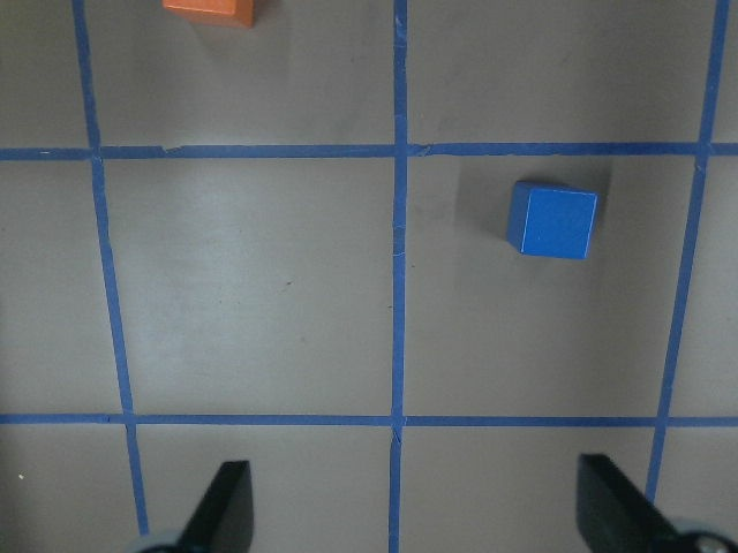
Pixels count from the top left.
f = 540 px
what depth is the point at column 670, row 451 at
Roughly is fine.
about 0.49 m
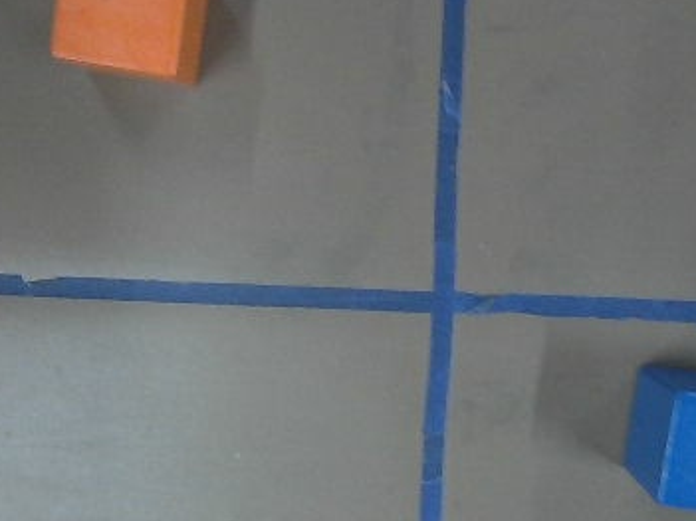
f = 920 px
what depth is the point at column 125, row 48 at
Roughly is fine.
about 0.36 m
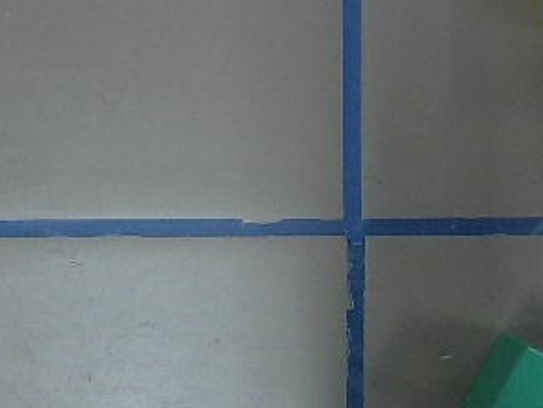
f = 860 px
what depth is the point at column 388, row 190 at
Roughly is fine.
about 0.48 m
